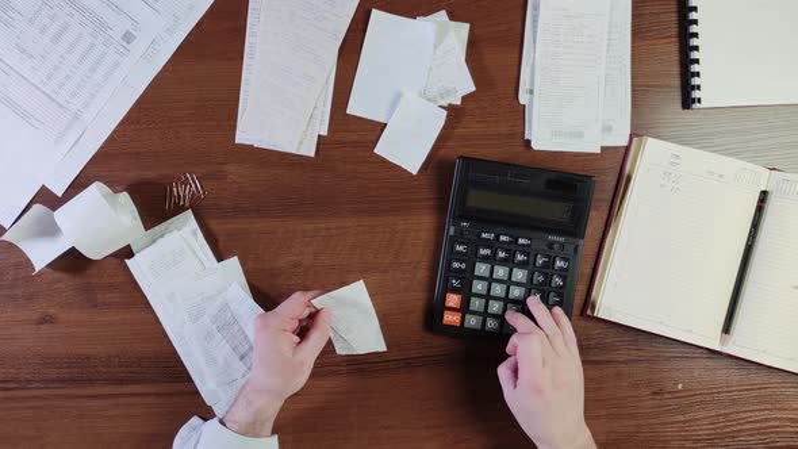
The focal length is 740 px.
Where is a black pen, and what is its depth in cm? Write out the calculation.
Pixel: (745, 261)
Endpoints: (725, 334), (764, 191)
Size in pixels = √((764 - 725)² + (334 - 191)²) = 148 px
Real size ≈ 16.2 cm
Distance from the camera = focal length · real size / size in pixels = 740 · 16.2 / 148 = 81.0 cm
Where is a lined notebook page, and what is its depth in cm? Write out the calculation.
Pixel: (681, 242)
Endpoints: (653, 332), (708, 153)
Size in pixels = √((708 - 653)² + (332 - 153)²) = 187 px
Real size ≈ 20.4 cm
Distance from the camera = focal length · real size / size in pixels = 740 · 20.4 / 187 = 80.7 cm
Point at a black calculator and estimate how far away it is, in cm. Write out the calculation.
Pixel: (509, 245)
Endpoints: (452, 334), (553, 172)
Size in pixels = √((553 - 452)² + (334 - 172)²) = 191 px
Real size ≈ 20.5 cm
Distance from the camera = focal length · real size / size in pixels = 740 · 20.5 / 191 = 79.4 cm
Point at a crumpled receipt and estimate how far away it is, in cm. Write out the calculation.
Pixel: (353, 321)
Endpoints: (337, 290), (369, 352)
Size in pixels = √((369 - 337)² + (352 - 290)²) = 70 px
Real size ≈ 7.7 cm
Distance from the camera = focal length · real size / size in pixels = 740 · 7.7 / 70 = 81.4 cm
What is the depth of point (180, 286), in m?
0.806
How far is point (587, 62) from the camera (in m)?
0.805
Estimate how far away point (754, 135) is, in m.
0.813
